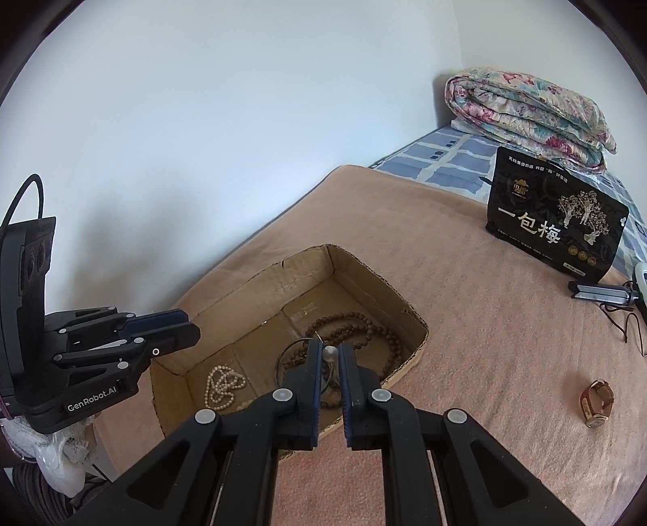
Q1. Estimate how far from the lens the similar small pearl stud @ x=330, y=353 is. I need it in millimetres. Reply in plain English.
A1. In this image, the depth of the similar small pearl stud @ x=330, y=353 is roughly 123 mm.

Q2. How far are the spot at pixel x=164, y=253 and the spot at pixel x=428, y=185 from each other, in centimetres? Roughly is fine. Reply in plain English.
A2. Between the spot at pixel x=164, y=253 and the spot at pixel x=428, y=185, the distance is 51 cm.

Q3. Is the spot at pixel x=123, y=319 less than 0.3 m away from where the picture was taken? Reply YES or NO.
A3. YES.

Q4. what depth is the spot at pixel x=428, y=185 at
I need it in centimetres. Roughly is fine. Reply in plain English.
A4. The distance between the lens and the spot at pixel x=428, y=185 is 46 cm.

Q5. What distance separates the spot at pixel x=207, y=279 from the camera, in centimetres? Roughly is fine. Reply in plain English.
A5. Looking through the camera, the spot at pixel x=207, y=279 is about 38 cm away.

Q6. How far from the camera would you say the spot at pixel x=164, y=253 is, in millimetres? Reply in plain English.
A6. The camera sees the spot at pixel x=164, y=253 at a depth of 339 mm.

